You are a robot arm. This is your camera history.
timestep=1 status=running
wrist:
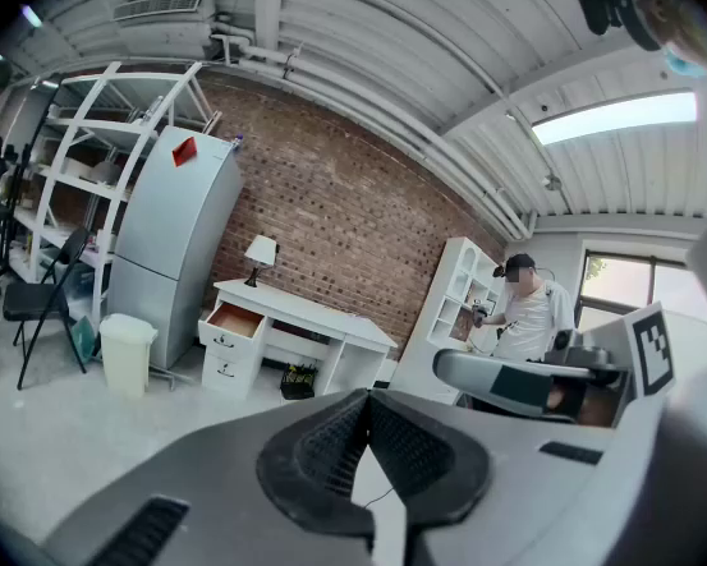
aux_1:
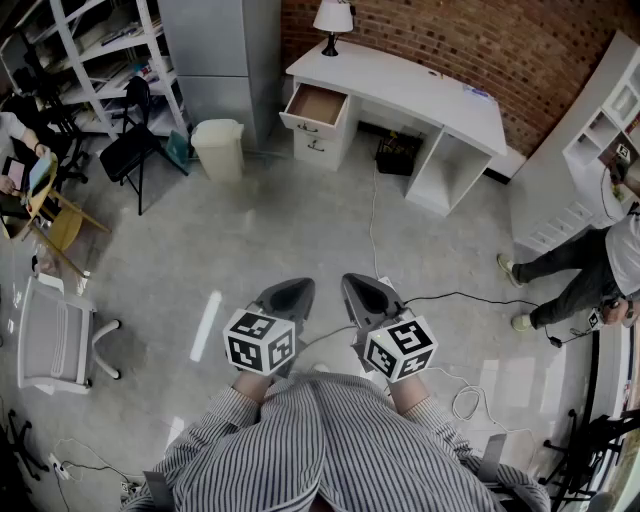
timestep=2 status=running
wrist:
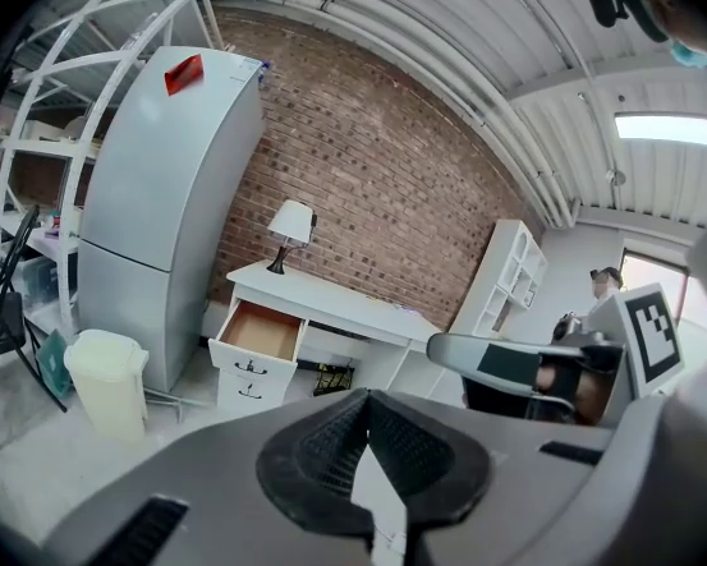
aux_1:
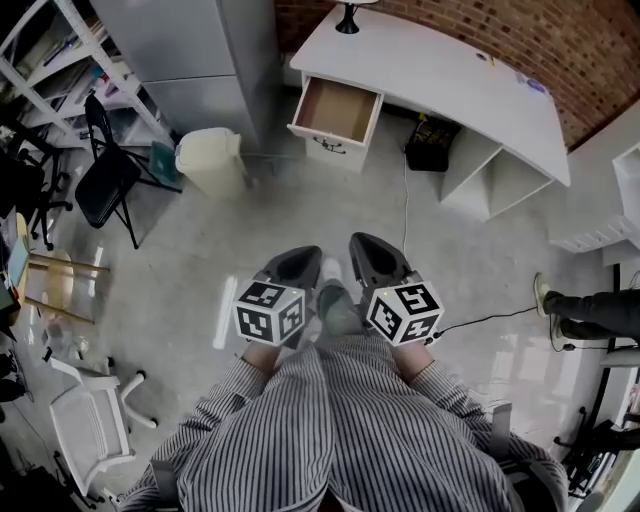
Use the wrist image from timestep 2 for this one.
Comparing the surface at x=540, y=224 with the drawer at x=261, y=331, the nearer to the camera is the drawer at x=261, y=331.
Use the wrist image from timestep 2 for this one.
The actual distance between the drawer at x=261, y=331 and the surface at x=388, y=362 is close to 71 cm.
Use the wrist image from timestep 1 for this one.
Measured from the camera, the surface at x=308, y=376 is 173 cm away.
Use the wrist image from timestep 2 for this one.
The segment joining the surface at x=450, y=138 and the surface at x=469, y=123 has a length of 36 cm.
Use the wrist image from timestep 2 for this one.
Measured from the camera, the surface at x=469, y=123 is 139 cm away.
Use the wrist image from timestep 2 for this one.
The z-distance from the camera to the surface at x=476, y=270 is 185 cm.
